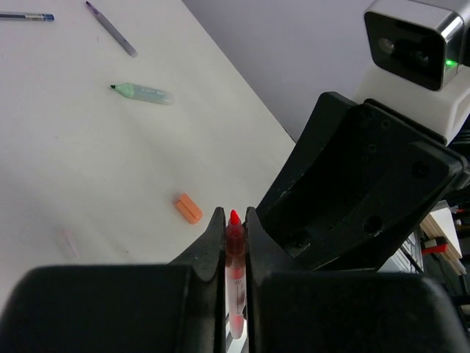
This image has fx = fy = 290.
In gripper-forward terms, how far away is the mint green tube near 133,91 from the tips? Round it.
29 cm.
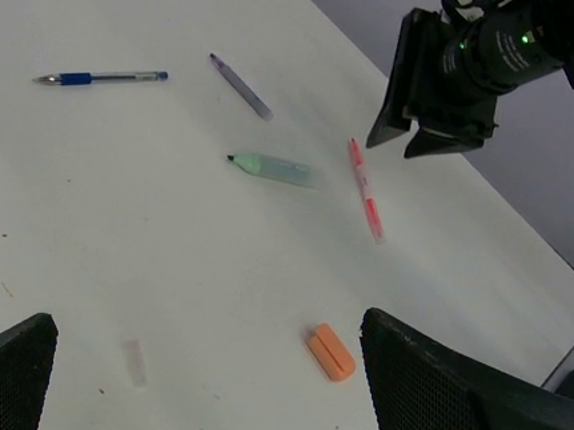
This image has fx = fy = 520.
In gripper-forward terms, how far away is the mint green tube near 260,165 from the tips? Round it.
31 cm.
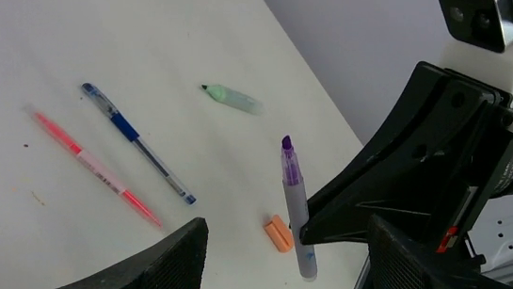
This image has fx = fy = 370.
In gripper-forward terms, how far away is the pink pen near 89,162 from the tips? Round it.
13 cm.
